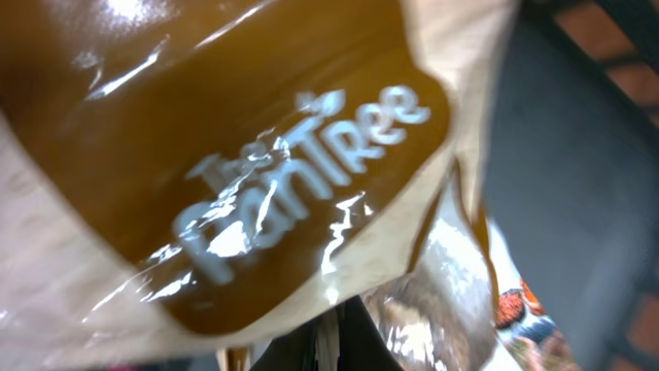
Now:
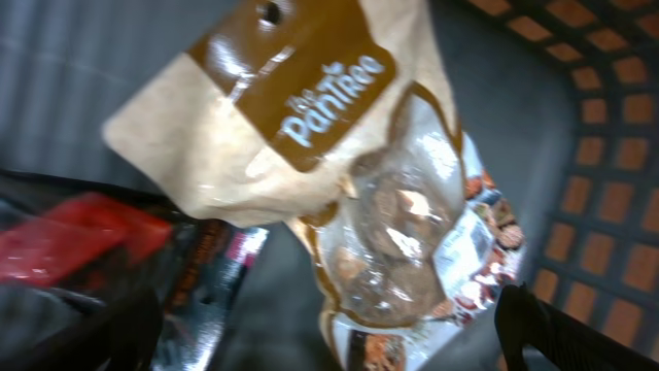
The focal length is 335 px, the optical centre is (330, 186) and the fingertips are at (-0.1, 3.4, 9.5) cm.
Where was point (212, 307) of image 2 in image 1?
out of view
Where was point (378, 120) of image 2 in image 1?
[401, 226]
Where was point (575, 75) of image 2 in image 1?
out of view
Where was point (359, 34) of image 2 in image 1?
[389, 39]
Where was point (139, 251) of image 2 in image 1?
out of view
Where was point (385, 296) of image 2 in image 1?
out of view
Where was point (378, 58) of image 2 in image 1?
[420, 93]
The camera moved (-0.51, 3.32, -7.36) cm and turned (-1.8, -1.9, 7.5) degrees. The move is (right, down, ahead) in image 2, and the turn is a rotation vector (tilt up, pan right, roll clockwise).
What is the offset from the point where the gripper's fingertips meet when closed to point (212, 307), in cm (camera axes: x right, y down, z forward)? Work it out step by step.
Same point in image 1: out of view, so can't triangulate
Depth ≈ 16.9 cm
Right of the camera = (x − centre x) × depth ÷ focal length = (212 − 330) × 16.9 ÷ 335 = -6.0 cm
Down from the camera = (y − centre y) × depth ÷ focal length = (307 − 186) × 16.9 ÷ 335 = 6.1 cm
From the fingertips = (right, down, depth) − fingertips = (-6.0, 6.1, 16.9) − (-0.1, 3.4, 9.5) = (-5.9, 2.7, 7.4) cm
Would closing now pinch that exact spot? no
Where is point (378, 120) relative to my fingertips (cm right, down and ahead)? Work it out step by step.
Same point in image 1: (401, 226)
Lens distortion: small
Without the rotation = (401, 226) rotated by (1.8, 1.9, -7.5) degrees = (416, 205)
Parallax in y = 205 − 120 = 85 px
Pixels from centre = 205 − 186 = 19 px
Depth = (focal length × move down − pixels from centre × move ahead) ÷ parallax = (335 × 3.32 − 19 × (-7.36)) ÷ 85 = (1112.2 − (-139.84)) ÷ 85 = 1252.04 ÷ 85 = 14.7 cm
Right of the camera = (x − centre x) × depth ÷ focal length = (378 − 330) × 14.7 ÷ 335 = 2.1 cm
Down from the camera = (y − centre y) × depth ÷ focal length = (120 − 186) × 14.7 ÷ 335 = -2.9 cm
From the fingertips = (right, down, depth) − fingertips = (2.1, -2.9, 14.7) − (-0.1, 3.4, 9.5) = (2.2, -6.3, 5.2) cm
Would closing now pinch that exact spot? no
